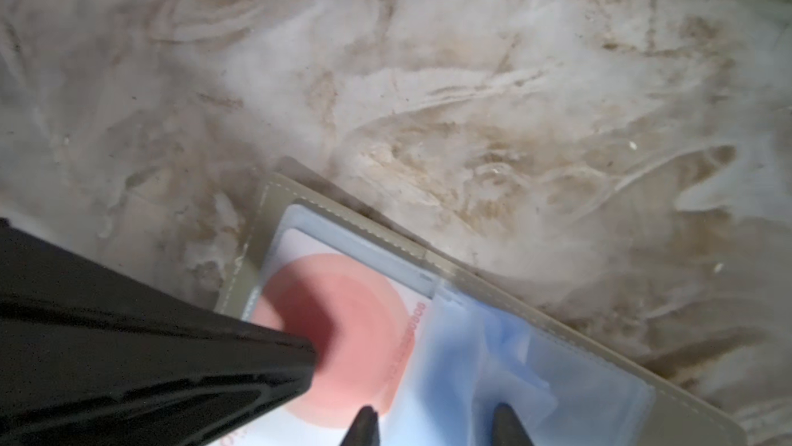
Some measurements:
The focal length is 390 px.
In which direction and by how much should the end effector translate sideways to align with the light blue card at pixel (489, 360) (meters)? right: 0.017 meters
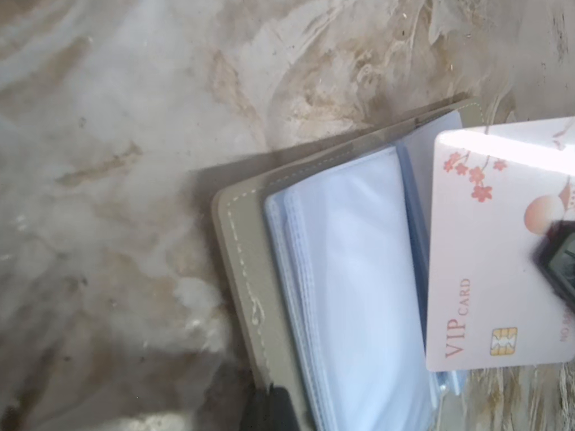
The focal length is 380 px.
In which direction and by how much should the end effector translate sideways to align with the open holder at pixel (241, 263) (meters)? left: 0.005 meters
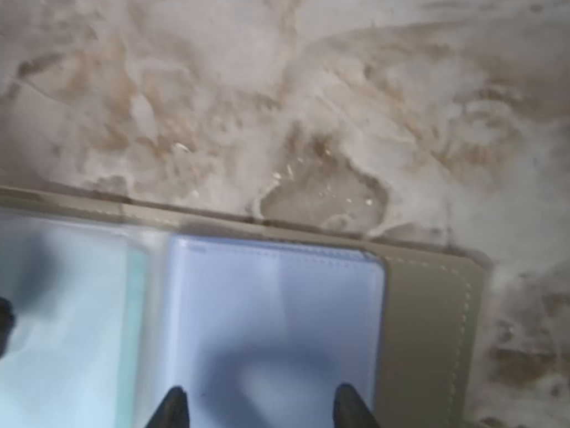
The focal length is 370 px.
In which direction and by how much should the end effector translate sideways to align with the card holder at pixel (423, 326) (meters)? right: 0.046 meters
